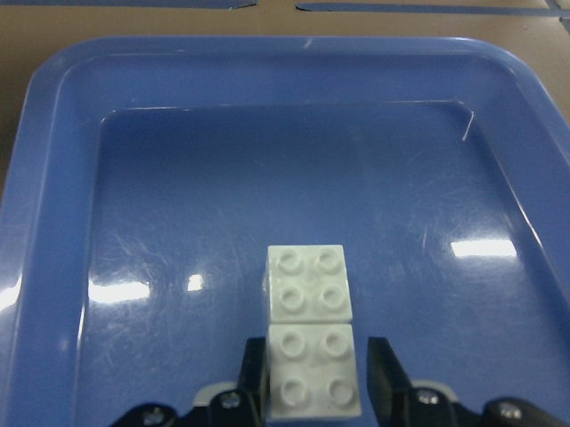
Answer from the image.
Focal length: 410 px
i need the depth for the spot at <254, 52>
Its depth is about 21.8 cm.
i need the depth for the spot at <12, 343>
Its depth is about 13.3 cm.
i need the depth for the spot at <58, 281>
Its depth is about 16.2 cm.
i need the depth for the spot at <188, 141>
Its depth is about 21.9 cm.
i need the depth for the spot at <221, 228>
Its depth is about 19.5 cm.
i need the depth for the spot at <268, 186>
Its depth is about 21.0 cm.
Estimate the distance that separates the spot at <188, 141> and the spot at <12, 343>.
roughly 12.3 cm
is the spot at <83, 184> closer than 30 cm to the camera
yes
